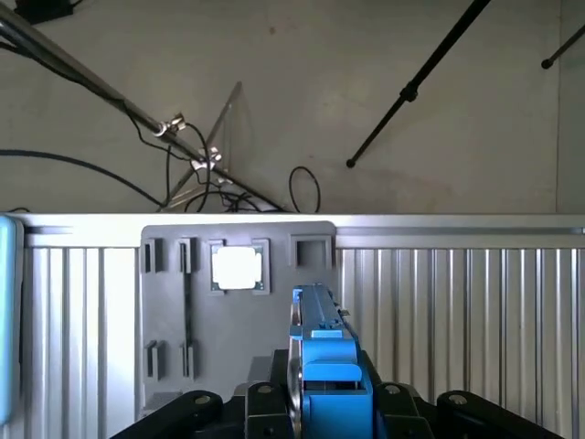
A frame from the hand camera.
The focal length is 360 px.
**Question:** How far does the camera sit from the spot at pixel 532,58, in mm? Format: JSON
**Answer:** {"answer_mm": 1264}

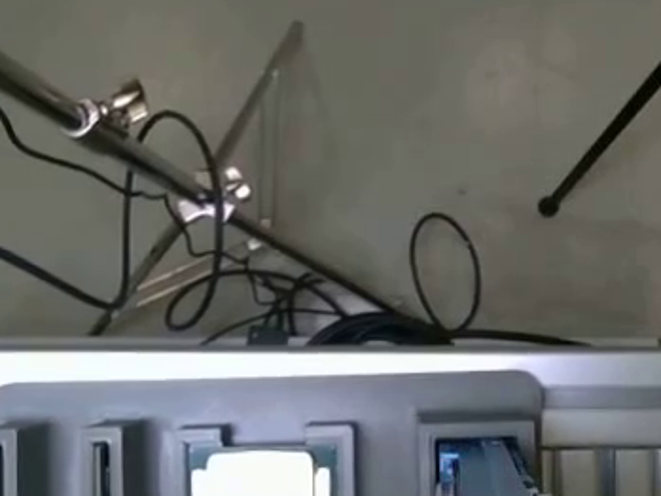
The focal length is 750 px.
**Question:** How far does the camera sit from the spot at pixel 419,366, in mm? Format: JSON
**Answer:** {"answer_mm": 281}

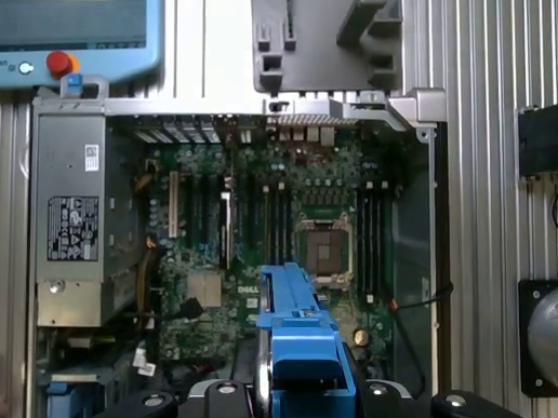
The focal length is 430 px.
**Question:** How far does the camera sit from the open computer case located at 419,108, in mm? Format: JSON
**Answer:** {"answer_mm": 425}

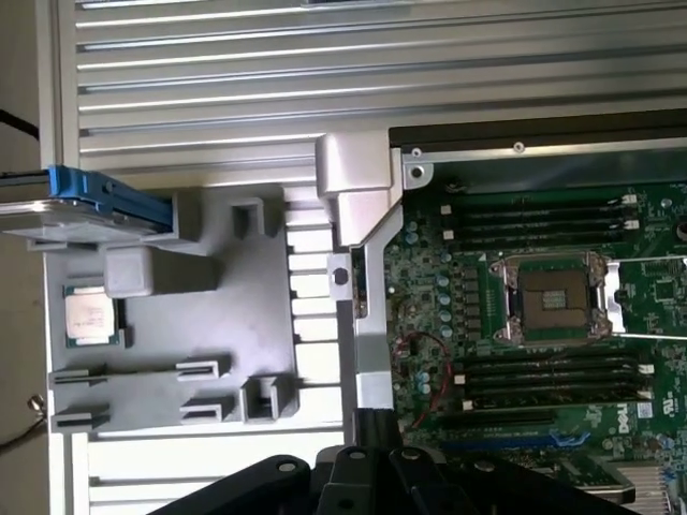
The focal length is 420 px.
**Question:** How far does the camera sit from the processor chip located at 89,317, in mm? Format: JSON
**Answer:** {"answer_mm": 362}

